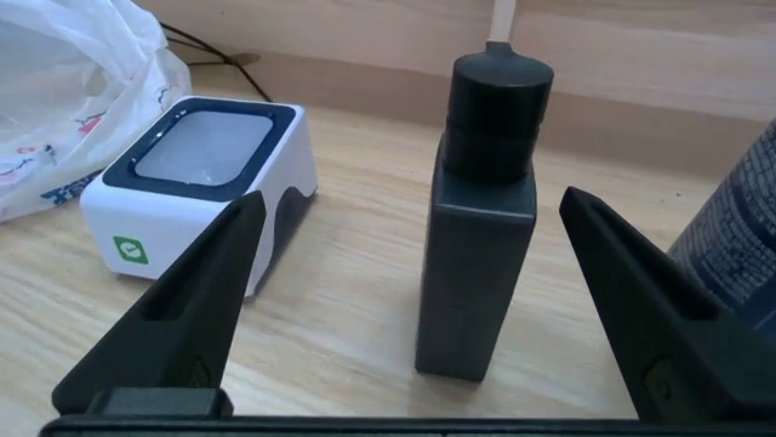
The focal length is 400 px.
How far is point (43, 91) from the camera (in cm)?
44.3
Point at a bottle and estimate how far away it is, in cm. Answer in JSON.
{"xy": [483, 183], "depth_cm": 12.9}
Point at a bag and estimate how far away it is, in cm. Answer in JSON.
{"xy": [92, 74], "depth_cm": 45.0}
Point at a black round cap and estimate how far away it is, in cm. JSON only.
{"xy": [502, 80], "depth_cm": 10.8}
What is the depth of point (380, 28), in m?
0.49
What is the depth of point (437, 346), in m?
0.18
